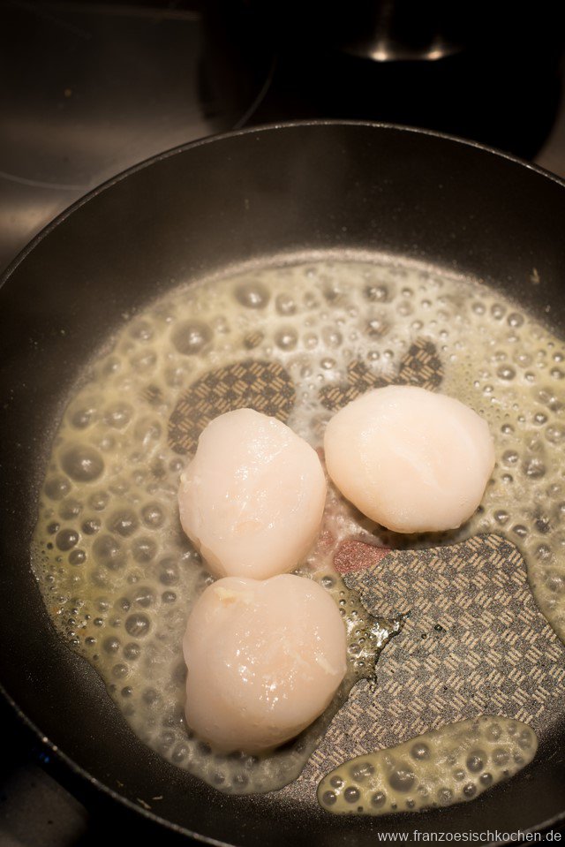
distance camera to the white scallop at (260, 661) (mm)	320
the white scallop at (260, 661) / pixel (100, 345) distance (mm)	123
pixel (475, 209) z-depth (mm)	395
